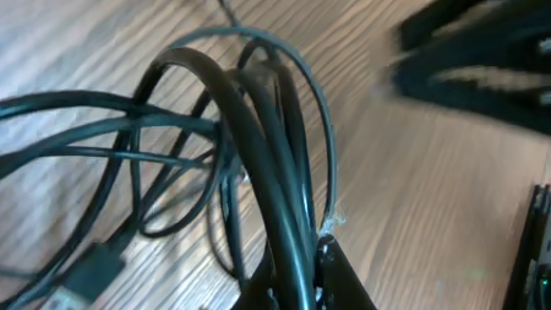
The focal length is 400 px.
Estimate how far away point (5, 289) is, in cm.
19.2
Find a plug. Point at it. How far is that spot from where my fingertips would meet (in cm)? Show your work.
Where the fingertips would meet: at (308, 251), depth ≈ 9.5 cm
Plug: at (94, 270), depth ≈ 21.3 cm
Ahead = object depth - fingertip depth = 21.3 - 9.5 = 11.8 cm
Right of the fingertips ≈ -11.6 cm
Down from the fingertips ≈ 5.2 cm
Total distance = √(ahead² + right² + down²) = √(11.8² + (-11.6)² + 5.2²) = 17.3 cm
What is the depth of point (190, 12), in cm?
28.7
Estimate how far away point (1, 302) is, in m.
0.190
